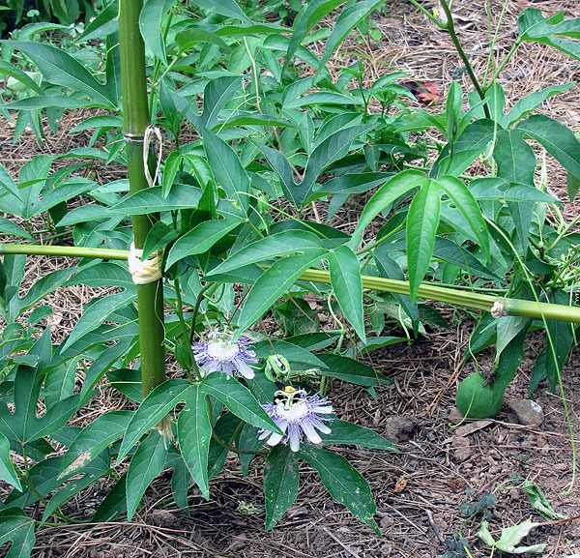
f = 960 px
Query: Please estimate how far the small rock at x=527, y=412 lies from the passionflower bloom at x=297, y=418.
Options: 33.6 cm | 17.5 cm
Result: 33.6 cm
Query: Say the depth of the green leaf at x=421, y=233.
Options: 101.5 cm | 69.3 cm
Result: 69.3 cm
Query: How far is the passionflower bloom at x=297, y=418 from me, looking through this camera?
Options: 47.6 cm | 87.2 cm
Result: 87.2 cm
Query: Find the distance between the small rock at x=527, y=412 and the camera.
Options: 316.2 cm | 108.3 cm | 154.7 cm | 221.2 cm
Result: 108.3 cm
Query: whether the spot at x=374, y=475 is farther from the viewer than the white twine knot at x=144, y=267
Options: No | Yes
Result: Yes
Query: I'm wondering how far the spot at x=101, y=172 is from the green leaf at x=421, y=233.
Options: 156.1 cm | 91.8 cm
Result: 91.8 cm
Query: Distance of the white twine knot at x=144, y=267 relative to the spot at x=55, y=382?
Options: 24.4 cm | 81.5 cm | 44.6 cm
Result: 24.4 cm
